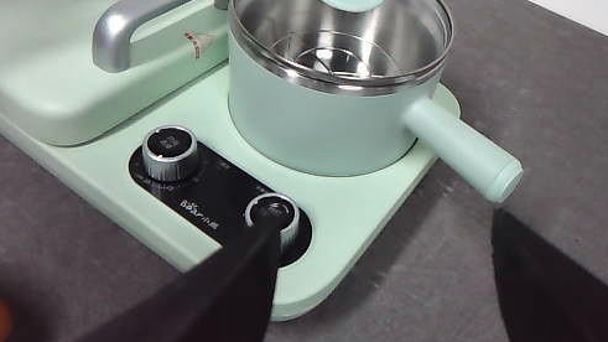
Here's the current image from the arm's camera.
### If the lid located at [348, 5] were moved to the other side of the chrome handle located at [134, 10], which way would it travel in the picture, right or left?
Left

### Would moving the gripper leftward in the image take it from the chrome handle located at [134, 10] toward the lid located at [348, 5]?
No

